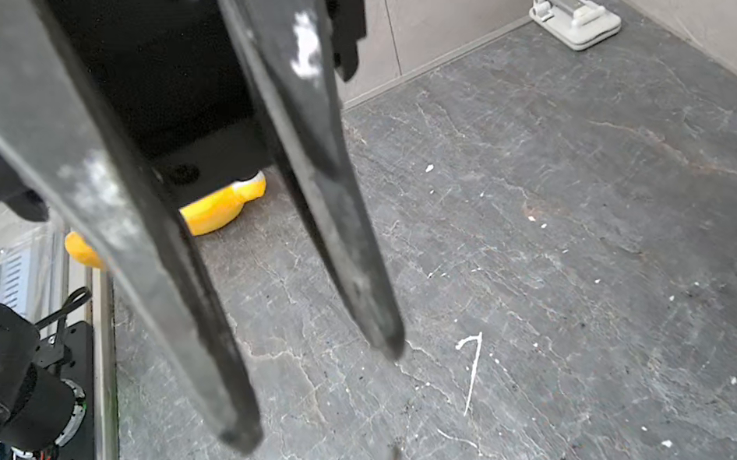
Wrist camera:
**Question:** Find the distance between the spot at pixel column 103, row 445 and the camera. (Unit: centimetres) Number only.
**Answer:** 47.6

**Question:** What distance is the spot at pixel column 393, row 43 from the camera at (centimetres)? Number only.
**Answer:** 73.7

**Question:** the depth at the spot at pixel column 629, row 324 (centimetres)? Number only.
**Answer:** 42.0

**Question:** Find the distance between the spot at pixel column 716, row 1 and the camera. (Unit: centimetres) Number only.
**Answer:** 57.0

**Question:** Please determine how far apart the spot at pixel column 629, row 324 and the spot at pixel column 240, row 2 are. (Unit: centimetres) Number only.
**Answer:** 41.7

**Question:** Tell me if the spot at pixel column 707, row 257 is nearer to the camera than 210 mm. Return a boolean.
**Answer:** False

